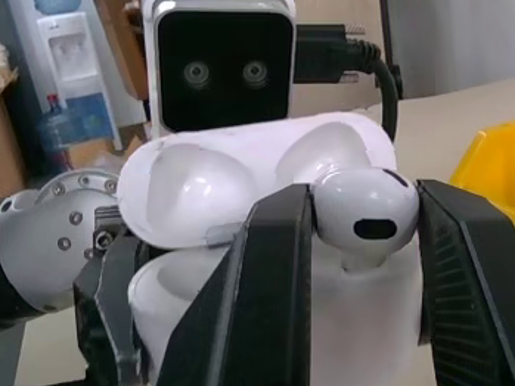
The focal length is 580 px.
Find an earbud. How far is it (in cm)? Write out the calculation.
Position in the image: (365, 206)
Opposite edges: (362, 170), (373, 267)
Apparent size = √((373 - 362)² + (267 - 170)²) = 98 px
True size ≈ 1.7 cm
Depth = focal length · true size / apparent size = 580 · 1.7 / 98 = 10.1 cm
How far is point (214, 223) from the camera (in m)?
0.113
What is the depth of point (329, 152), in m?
0.125
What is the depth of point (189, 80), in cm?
17.2
